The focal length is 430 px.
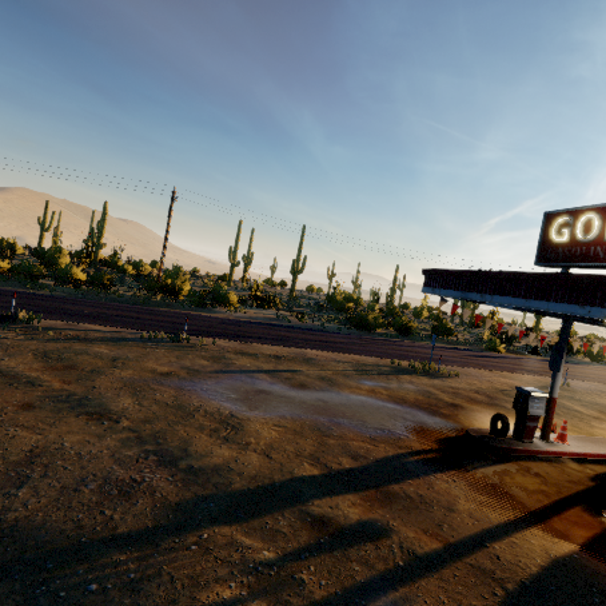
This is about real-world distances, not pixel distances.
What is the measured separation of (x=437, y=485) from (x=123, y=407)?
7463mm

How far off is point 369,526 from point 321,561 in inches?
48.1

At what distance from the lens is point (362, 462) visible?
9386 millimetres

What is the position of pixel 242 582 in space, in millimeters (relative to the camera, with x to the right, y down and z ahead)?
(-717, 3435, 5392)

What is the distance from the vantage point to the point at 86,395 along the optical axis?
37.0 ft

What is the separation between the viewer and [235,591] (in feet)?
17.1

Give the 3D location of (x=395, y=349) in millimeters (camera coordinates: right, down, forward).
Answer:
(5970, 2964, 26689)

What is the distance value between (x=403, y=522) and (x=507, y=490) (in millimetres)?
3337

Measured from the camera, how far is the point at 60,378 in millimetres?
12386

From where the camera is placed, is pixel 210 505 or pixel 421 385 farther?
pixel 421 385

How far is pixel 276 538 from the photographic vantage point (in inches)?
250

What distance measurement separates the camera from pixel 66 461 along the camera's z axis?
7.90 meters

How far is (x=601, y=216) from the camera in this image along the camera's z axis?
9692 millimetres

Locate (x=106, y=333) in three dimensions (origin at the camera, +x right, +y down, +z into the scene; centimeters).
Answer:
(-795, 125, 1854)

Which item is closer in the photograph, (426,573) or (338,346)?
(426,573)

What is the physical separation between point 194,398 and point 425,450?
636cm

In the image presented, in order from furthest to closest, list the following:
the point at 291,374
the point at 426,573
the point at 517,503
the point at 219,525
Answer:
1. the point at 291,374
2. the point at 517,503
3. the point at 219,525
4. the point at 426,573

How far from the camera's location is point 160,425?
10034 millimetres

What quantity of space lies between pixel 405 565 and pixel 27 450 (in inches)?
264

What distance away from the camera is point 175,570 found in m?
5.48

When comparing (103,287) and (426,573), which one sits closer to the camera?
(426,573)

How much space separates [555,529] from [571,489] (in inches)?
100

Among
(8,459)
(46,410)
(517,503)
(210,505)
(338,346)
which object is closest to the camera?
(210,505)
